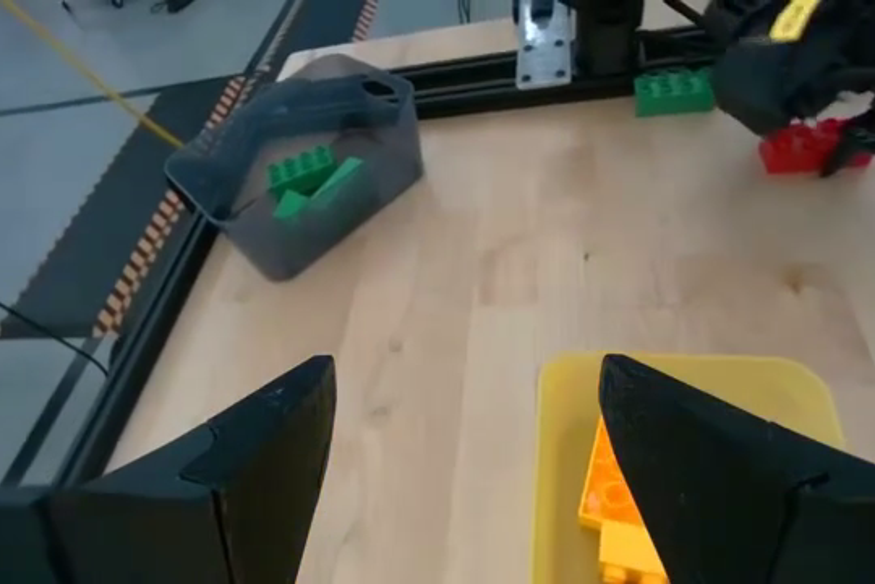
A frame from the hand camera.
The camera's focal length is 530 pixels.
Lateral offset direction of the red block @ (x=798, y=146) relative to the TCP: left or right?
a. right b. left
-> a. right
What lateral offset separates the yellow bin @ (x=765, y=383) from the gripper's fingertips?
a. right by 15.6 cm b. left by 15.6 cm
-> a. right by 15.6 cm
my fingertips and the green block @ (x=671, y=91), less than 64 cm apart?
a. No b. Yes
-> b. Yes
By how much should the gripper move forward to bring its tips level with the yellow bin?
a. 20.4 cm b. 12.5 cm c. 33.3 cm
-> b. 12.5 cm
